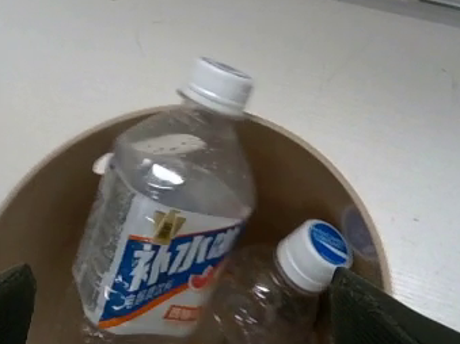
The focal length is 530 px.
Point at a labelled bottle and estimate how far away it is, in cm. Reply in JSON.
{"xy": [177, 198], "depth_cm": 23.0}
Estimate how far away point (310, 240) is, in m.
0.253
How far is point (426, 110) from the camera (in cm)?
50.8
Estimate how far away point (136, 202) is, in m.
0.231
